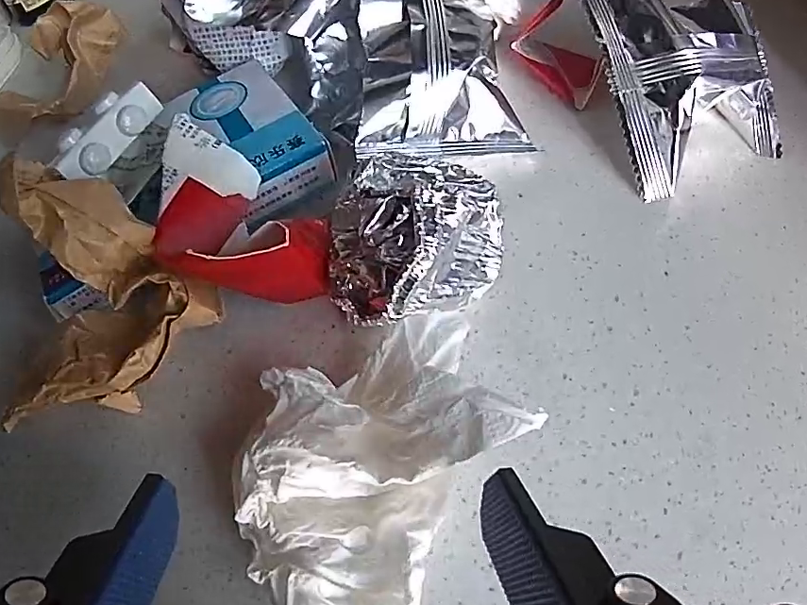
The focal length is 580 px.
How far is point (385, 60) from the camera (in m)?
0.17
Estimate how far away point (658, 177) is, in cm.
16.1
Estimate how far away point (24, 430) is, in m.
0.18
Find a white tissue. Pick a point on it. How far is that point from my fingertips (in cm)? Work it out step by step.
Where the fingertips would meet: at (331, 488), depth ≈ 12.9 cm
White tissue: at (344, 471), depth ≈ 12.7 cm
Forward = object depth − fingertip depth = 12.7 − 12.9 = -0.2 cm
Right of the fingertips ≈ 0.3 cm
Down from the fingertips ≈ -0.5 cm
Total distance = √(forward² + right² + down²) = √((-0.2)² + 0.3² + (-0.5)²) = 0.6 cm
